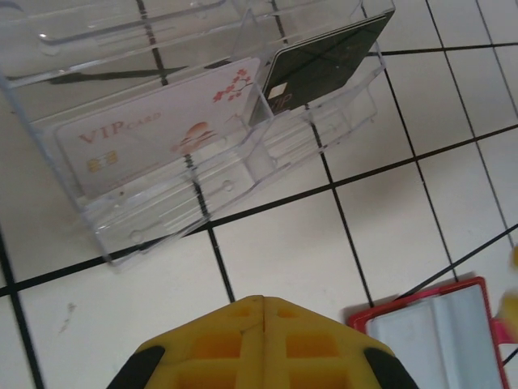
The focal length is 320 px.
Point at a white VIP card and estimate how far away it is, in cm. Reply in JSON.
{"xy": [123, 142], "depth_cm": 12.6}
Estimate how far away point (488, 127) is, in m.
0.343
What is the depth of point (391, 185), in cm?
26.4
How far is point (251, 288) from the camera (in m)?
0.197
